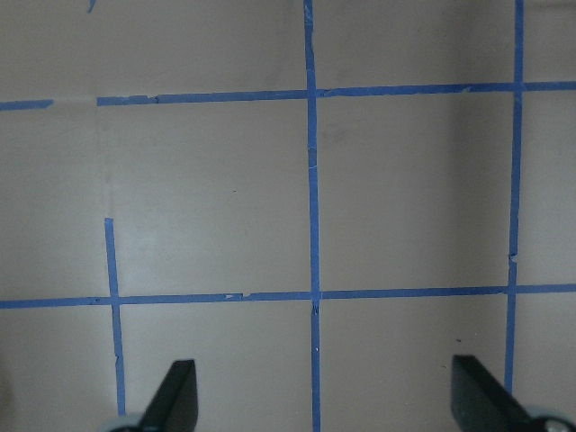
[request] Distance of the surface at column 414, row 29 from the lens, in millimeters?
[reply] 477 mm
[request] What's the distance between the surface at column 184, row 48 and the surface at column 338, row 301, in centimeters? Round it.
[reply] 35 cm
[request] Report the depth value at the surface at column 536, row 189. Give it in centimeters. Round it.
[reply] 50 cm
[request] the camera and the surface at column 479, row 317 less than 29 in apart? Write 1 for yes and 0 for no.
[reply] 1
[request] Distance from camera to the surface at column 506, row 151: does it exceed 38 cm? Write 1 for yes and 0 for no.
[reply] 1
